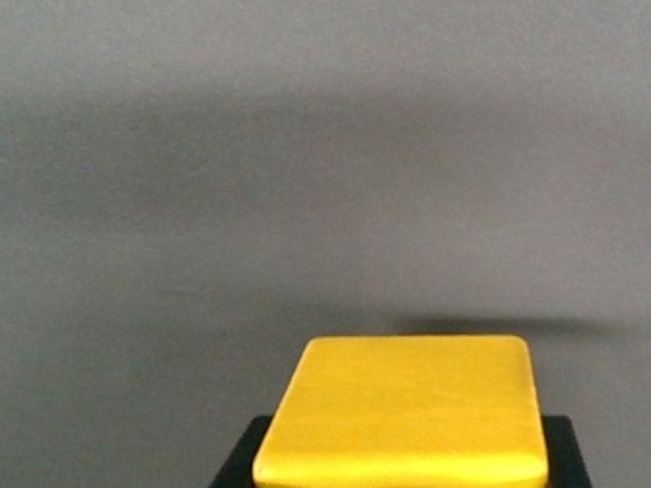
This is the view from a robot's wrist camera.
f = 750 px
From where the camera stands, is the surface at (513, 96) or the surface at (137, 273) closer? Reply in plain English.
That would be the surface at (513, 96).

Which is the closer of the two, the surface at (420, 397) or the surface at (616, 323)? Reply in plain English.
The surface at (420, 397) is nearer.

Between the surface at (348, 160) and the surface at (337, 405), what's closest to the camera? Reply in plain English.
Looks like the surface at (337, 405).

